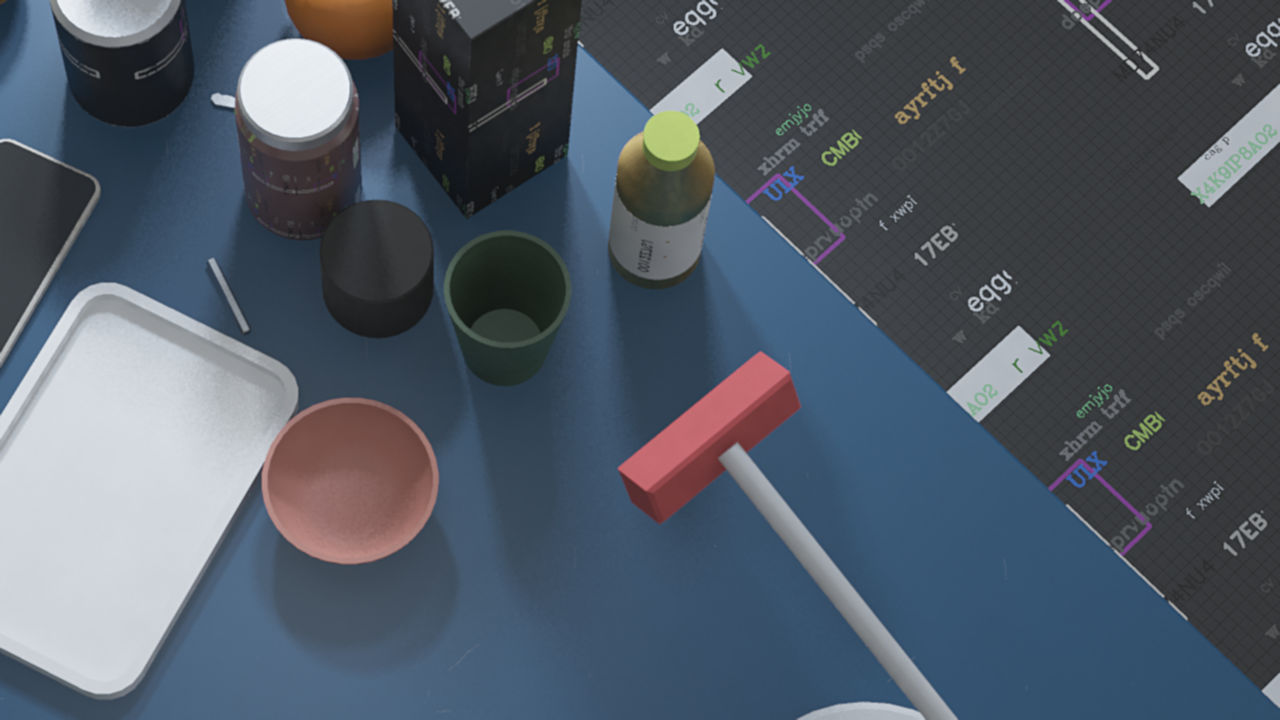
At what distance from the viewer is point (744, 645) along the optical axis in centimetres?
183.4

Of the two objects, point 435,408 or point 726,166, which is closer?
point 435,408

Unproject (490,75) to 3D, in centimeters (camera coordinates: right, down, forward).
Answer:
(-8.0, -15.2, 176.6)

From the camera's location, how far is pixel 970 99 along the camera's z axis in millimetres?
2958

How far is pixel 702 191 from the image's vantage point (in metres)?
1.816

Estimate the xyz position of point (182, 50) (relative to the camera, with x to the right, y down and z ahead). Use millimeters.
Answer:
(-260, -176, 1886)

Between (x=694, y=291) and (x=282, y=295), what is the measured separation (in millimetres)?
236

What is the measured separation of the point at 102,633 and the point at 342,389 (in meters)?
0.194

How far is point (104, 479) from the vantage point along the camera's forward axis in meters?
1.845

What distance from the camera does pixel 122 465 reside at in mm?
1849

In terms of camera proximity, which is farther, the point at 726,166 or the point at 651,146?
the point at 726,166

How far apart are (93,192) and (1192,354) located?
1260mm

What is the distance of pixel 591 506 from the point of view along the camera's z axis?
185.9 centimetres

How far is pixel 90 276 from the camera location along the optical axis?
189.3cm

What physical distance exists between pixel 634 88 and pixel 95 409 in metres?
1.155

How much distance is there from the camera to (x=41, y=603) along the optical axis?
5.958 ft

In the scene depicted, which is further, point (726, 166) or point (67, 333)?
point (726, 166)
